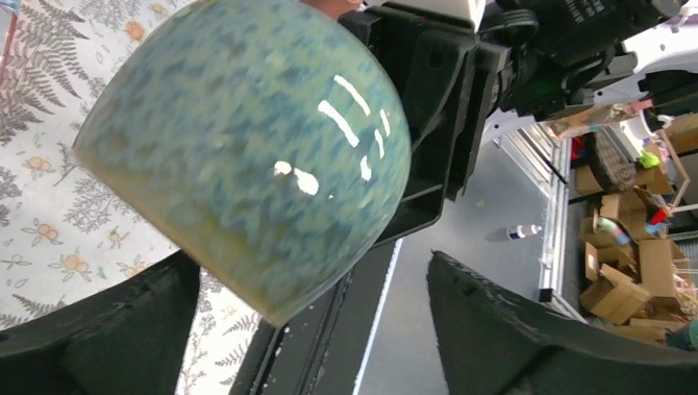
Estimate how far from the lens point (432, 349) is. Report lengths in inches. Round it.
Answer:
Roughly 26 in
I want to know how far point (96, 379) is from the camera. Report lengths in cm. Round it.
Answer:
Roughly 8 cm
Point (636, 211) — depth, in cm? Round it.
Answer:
Roughly 341 cm
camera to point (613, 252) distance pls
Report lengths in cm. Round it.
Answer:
Roughly 327 cm
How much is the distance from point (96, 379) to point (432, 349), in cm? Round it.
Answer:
Roughly 64 cm
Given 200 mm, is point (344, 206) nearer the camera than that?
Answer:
Yes
